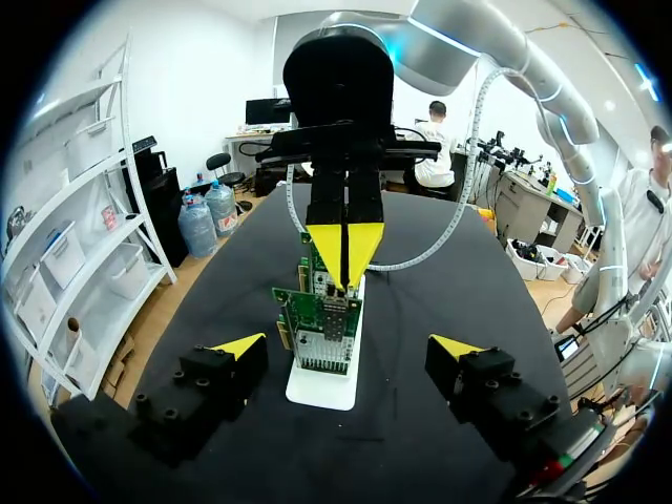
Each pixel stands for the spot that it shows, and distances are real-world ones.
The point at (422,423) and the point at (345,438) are 9.0 cm apart.
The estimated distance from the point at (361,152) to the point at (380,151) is 1.3 cm.
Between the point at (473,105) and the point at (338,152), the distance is 324.6 cm.
